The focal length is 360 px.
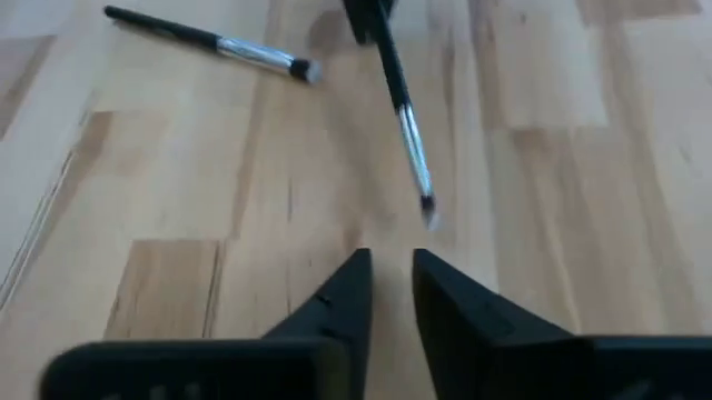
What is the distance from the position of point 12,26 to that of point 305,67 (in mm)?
195

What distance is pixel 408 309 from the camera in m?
0.110

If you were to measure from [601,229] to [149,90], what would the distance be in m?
0.195

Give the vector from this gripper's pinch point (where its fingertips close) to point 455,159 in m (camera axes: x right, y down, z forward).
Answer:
(0.023, -0.033, 0.020)

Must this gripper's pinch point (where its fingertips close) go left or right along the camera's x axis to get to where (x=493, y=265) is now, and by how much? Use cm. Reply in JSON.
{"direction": "right", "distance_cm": 3.0}

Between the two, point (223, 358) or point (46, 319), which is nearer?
point (223, 358)

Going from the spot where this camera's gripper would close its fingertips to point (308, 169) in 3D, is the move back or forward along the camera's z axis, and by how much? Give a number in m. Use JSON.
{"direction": "forward", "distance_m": 0.028}

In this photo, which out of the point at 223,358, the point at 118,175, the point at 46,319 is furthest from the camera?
the point at 118,175

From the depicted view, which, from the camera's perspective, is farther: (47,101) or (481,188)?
(47,101)

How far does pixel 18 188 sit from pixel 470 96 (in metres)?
0.196

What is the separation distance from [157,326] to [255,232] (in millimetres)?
44

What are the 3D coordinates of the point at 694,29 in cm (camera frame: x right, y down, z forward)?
(12.7, -6.6, 13.7)

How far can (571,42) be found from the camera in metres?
0.144

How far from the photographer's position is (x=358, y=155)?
137mm

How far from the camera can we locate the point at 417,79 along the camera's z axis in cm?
14.8

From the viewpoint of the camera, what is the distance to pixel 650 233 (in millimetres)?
109

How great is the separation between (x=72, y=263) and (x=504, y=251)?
15.7 centimetres

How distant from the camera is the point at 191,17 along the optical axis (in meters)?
0.189

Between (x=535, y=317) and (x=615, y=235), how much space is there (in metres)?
0.065

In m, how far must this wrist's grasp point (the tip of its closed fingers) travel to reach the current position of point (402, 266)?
0.008

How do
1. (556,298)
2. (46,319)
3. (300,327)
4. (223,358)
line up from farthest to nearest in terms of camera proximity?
(46,319) → (556,298) → (300,327) → (223,358)

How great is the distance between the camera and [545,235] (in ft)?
0.373

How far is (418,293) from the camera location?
0.312ft

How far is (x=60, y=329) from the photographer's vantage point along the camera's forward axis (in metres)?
0.125

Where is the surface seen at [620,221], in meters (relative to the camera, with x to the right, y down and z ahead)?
(0.080, 0.007, 0.112)

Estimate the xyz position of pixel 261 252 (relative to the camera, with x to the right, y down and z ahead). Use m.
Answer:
(-0.035, 0.018, 0.126)

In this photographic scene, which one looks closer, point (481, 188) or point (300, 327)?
point (300, 327)
